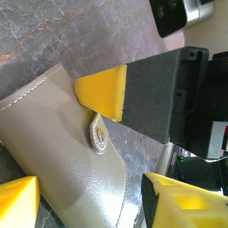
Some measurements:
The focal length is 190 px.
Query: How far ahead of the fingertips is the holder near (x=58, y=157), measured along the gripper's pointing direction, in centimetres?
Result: 0.9 cm.
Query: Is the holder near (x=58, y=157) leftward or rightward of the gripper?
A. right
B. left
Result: B
